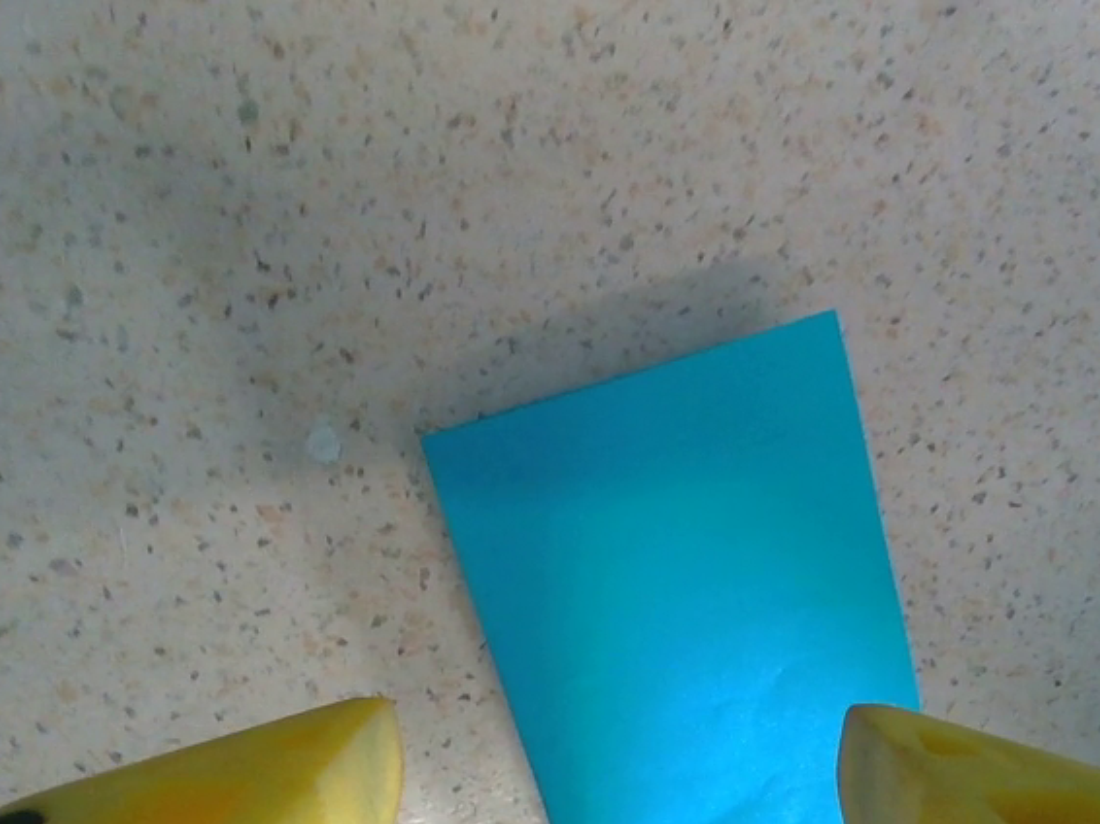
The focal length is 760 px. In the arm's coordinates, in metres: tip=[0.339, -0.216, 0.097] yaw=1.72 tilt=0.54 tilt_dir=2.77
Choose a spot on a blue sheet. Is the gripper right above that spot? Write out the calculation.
Blue sheet: pixel (667, 525)
Going straight down, the gripper lands at: (520, 614)
Offset right in the picture ≈ 0.033 m
Offset up in the picture ≈ 0.019 m
Picture right, in the arm's axes = (cos(yaw), sin(yaw)) = (cos(1.72), sin(1.72)) = (-0.149, 0.989)
Picture up, in the arm's axes = (-sin(yaw), cos(yaw)) = (-0.989, -0.149)
Move = offset right · picture right + offset up · picture up = 0.033 · (-0.149, 0.989) + 0.019 · (-0.989, -0.149) = (-0.024, 0.030) m
New position = tip + move = (0.339, -0.216) + (-0.024, 0.030) = (0.315, -0.186) m
Length of the move = √((-0.024)² + 0.030²) = 0.038 m
Lined up (within 0.02 m)? 0.038 ≥ 0.02, so no
